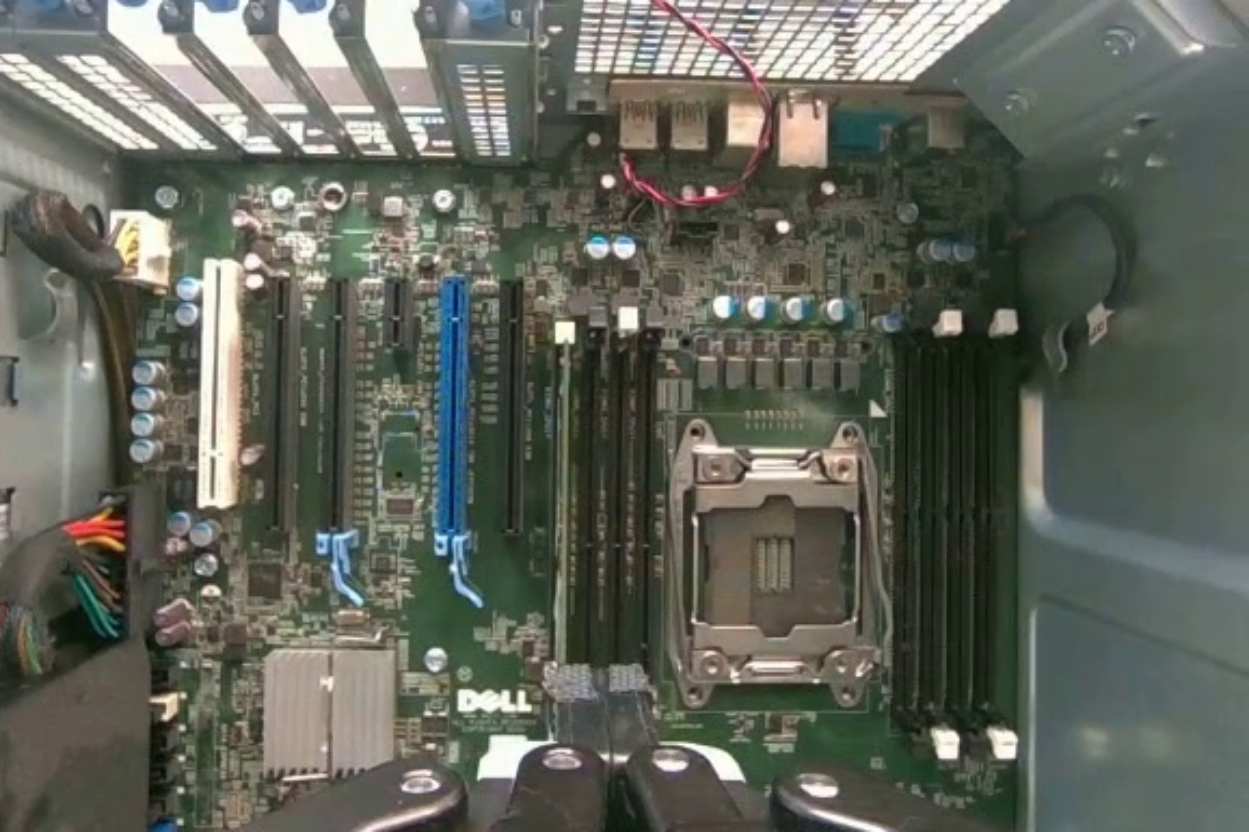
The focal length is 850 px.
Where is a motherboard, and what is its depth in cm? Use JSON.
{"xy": [502, 439], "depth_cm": 30.6}
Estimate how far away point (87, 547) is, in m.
0.27
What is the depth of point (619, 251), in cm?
30.1
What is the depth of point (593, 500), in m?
0.30
